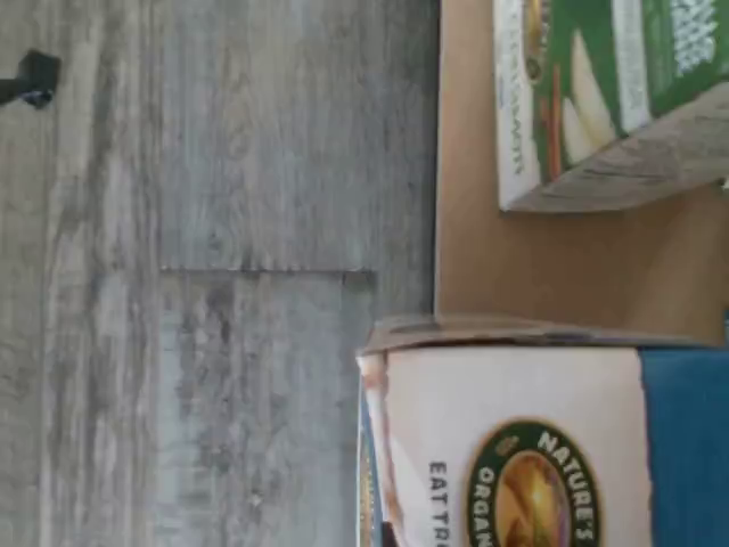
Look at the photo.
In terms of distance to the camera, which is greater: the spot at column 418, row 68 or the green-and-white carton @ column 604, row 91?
The spot at column 418, row 68
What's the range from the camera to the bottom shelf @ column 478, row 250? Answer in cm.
~34.1 centimetres
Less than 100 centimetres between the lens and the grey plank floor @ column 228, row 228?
Yes
